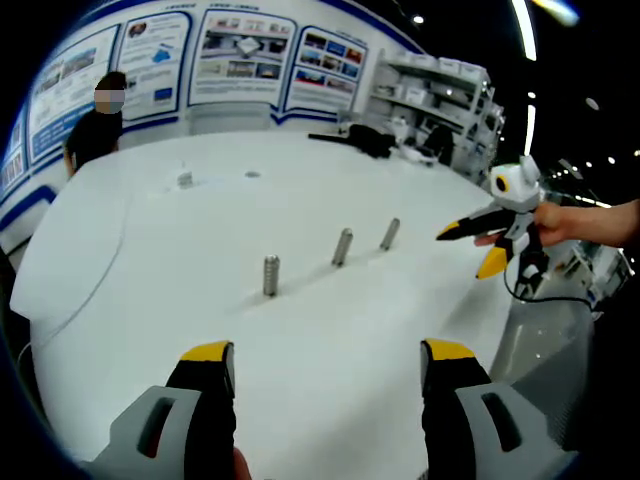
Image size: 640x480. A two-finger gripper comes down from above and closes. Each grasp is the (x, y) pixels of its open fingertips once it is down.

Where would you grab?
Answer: [[254, 274], [288, 284]]

